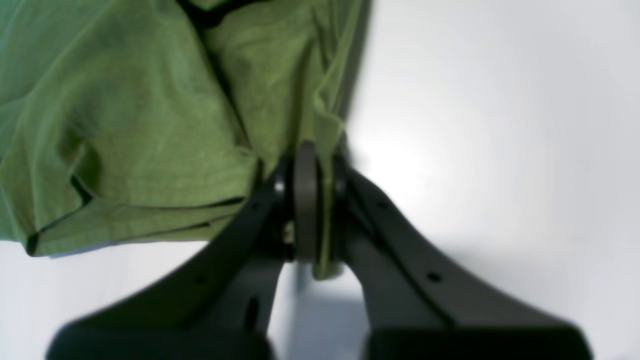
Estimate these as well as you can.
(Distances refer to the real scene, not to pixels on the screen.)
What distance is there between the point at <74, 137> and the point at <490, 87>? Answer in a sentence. The Euclidean distance from the point at <74, 137> to the point at <490, 87> measures 201 millimetres.
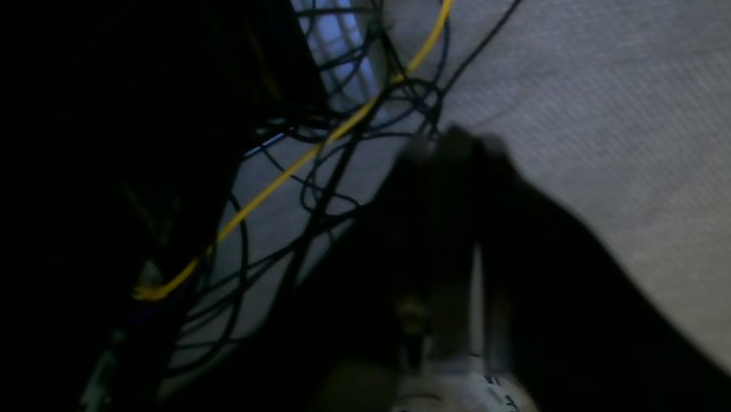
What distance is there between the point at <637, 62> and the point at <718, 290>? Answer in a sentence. The Euclidean distance from the point at <637, 62> to the point at <718, 290> measures 392 millimetres.
